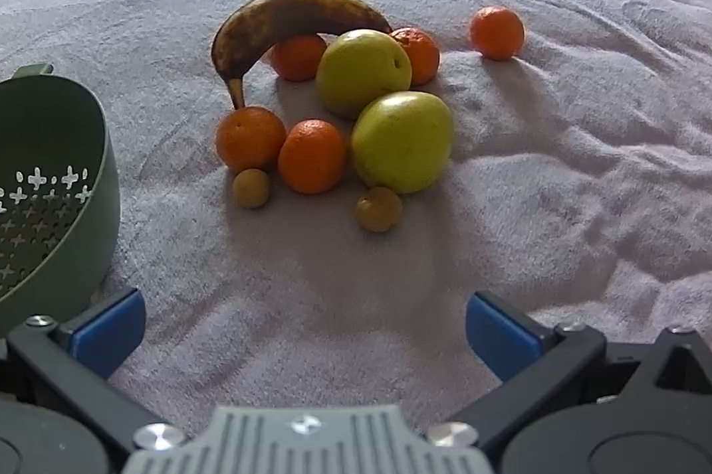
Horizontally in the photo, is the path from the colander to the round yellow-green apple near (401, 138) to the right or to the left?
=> right
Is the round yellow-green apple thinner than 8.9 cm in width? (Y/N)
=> Y
